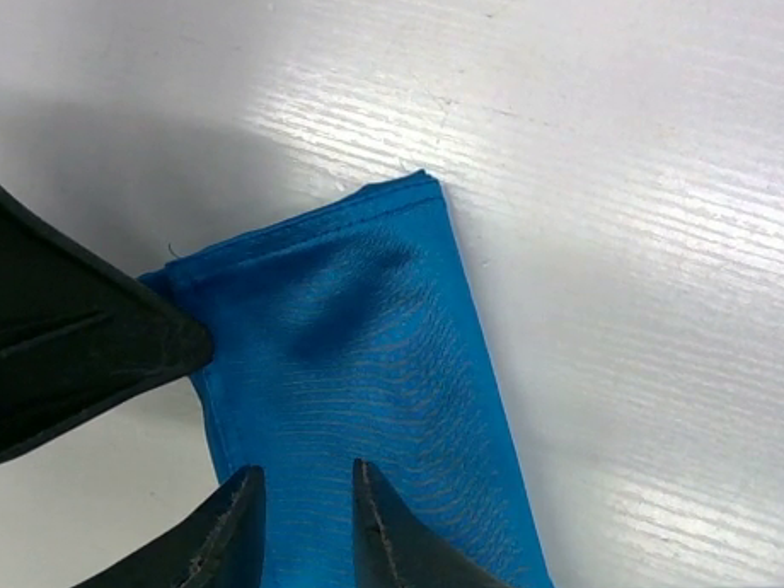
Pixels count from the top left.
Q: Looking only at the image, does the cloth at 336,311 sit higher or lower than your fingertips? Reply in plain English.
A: In the image, the cloth at 336,311 appears higher than the fingertips.
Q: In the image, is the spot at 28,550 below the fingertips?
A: Yes.
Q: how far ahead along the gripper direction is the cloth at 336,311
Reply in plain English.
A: The forward distance from the fingertips along the gripper's axis to the cloth at 336,311 is 7.2 cm.
